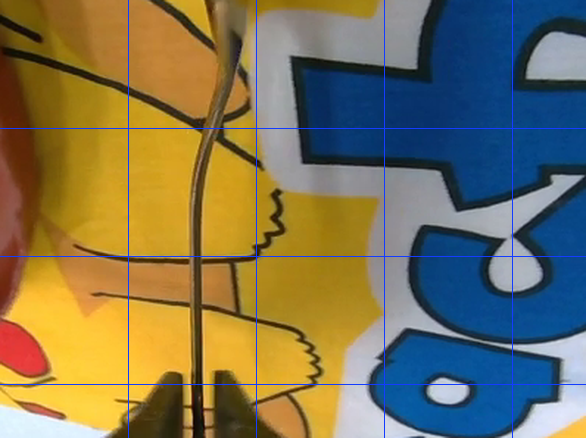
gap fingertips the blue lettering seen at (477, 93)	90 mm
